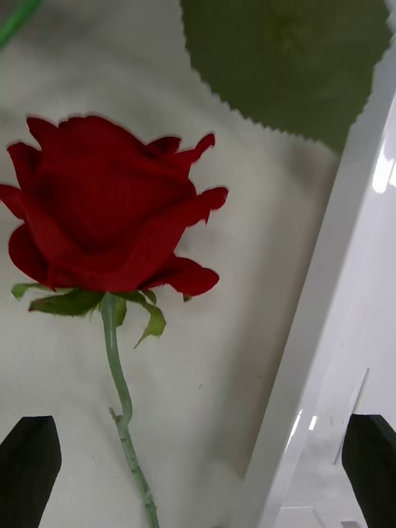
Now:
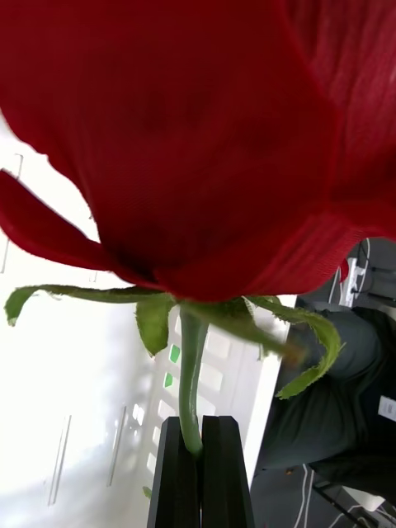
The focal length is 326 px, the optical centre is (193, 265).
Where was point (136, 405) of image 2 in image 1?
out of view
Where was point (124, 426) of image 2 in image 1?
out of view
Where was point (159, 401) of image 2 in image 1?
out of view
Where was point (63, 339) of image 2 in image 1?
out of view
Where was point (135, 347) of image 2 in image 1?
out of view
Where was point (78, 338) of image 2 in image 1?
out of view
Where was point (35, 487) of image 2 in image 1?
out of view
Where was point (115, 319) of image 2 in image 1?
out of view
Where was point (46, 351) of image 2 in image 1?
out of view
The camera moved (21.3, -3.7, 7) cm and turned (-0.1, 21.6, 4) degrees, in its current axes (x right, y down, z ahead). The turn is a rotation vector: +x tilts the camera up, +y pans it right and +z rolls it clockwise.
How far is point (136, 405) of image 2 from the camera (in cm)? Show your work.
Same point in image 1: out of view, so can't triangulate
Estimated depth ≈ 27.9 cm
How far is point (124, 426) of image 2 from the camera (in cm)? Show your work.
Same point in image 1: out of view, so can't triangulate
Estimated depth ≈ 27.6 cm
